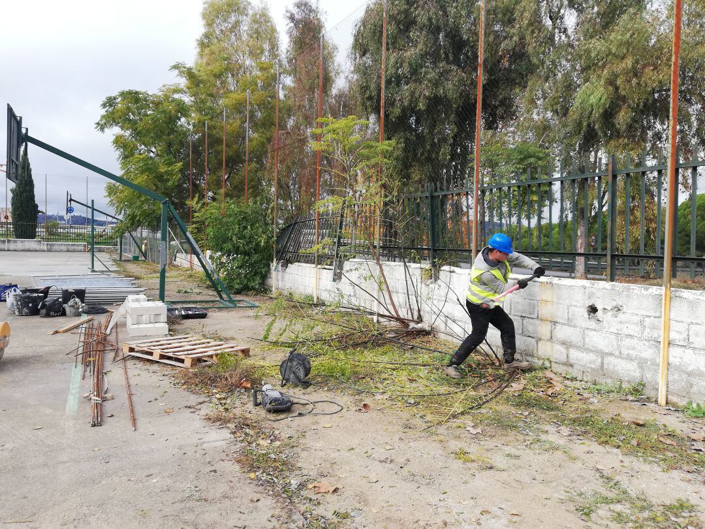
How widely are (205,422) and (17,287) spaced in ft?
29.4

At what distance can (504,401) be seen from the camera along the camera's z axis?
15.8ft

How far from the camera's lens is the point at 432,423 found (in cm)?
429

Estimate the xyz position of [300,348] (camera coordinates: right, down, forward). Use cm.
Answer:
(-69, 112, 696)

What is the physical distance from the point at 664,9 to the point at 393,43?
8823mm

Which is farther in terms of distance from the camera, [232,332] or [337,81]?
[337,81]

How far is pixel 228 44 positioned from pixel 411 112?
20.2 meters

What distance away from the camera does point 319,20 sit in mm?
28891

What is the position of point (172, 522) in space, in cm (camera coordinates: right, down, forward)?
(-96, 138, 279)

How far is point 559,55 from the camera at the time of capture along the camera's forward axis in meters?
16.3

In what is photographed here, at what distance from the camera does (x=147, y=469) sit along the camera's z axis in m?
3.44

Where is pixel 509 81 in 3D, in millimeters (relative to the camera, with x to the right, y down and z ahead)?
(5768, -6703, 19156)

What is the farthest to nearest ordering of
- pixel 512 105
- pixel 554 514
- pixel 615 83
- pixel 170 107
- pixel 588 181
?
pixel 170 107
pixel 512 105
pixel 615 83
pixel 588 181
pixel 554 514

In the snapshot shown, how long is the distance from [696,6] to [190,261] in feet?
63.8

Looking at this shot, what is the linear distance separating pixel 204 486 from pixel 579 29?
1775cm

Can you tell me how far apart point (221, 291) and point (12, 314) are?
4.69 meters

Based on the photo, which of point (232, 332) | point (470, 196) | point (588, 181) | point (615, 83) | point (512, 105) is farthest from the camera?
point (512, 105)

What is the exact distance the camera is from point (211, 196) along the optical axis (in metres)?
29.2

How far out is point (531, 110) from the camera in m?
16.9

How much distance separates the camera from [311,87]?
24.5 meters

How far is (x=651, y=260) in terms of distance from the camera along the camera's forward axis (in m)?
4.89

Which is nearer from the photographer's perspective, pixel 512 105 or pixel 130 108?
pixel 512 105

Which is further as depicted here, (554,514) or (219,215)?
(219,215)
